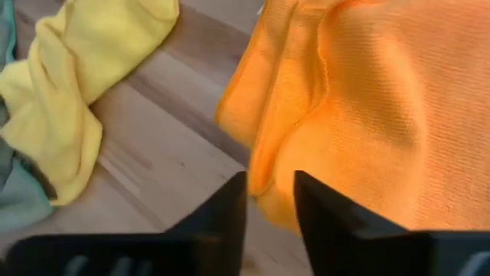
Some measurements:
From the wrist cam's point of view, where is the orange microfiber towel at (354, 106) relative to the gripper's aim, horizontally and vertically? Tell me briefly. Translate 5.4 cm right and 2.1 cm up.
Measure the gap from the fingertips to the yellow towel at (94, 41). Tell me briefly. 21.0 cm in a straight line.
Given the gripper's current pointing direction, how far ahead of the fingertips is the orange microfiber towel at (354, 106)? Tell me briefly. 5.4 cm or so.
